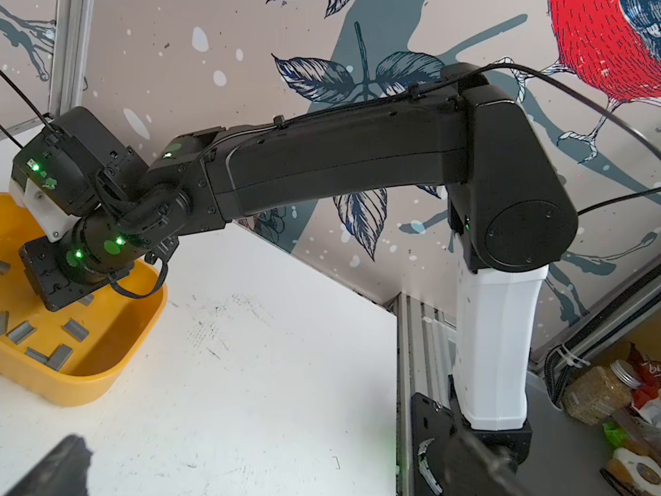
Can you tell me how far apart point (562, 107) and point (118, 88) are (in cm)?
69.9

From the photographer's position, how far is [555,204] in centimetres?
26.7

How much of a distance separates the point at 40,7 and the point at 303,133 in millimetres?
585

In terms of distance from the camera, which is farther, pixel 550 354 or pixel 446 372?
pixel 550 354

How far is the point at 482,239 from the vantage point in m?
0.281

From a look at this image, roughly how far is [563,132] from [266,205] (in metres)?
0.498

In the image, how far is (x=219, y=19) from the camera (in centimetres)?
57.2

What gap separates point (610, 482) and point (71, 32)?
3.564 feet

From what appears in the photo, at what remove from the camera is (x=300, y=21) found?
558mm

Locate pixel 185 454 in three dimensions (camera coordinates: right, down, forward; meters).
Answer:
(-0.149, 0.194, 0.397)

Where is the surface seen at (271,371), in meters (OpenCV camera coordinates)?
(-0.081, 0.147, 0.522)

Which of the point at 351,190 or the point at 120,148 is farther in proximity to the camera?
the point at 120,148

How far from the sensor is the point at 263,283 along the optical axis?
627 millimetres

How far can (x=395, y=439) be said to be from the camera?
0.552 meters

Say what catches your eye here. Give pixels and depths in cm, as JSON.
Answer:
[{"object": "staples", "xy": [19, 331], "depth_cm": 37.6}]

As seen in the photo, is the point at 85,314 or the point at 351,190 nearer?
the point at 351,190

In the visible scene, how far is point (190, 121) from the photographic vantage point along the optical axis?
2.188 feet

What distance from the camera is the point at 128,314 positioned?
45.7cm
